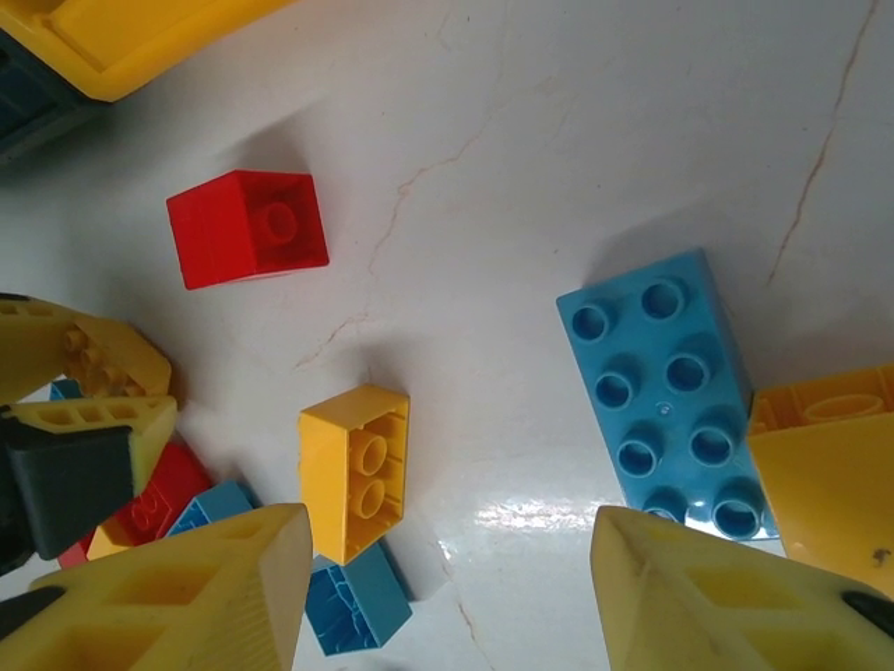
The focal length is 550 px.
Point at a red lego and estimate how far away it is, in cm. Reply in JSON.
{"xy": [246, 224], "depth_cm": 16.3}
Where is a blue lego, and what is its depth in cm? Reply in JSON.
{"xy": [657, 352], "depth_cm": 11.9}
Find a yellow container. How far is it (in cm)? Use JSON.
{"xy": [109, 48], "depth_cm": 17.3}
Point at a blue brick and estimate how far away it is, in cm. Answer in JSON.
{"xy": [225, 502], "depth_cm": 22.9}
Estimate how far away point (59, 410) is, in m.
0.196
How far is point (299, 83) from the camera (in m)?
0.181
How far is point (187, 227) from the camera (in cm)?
17.8
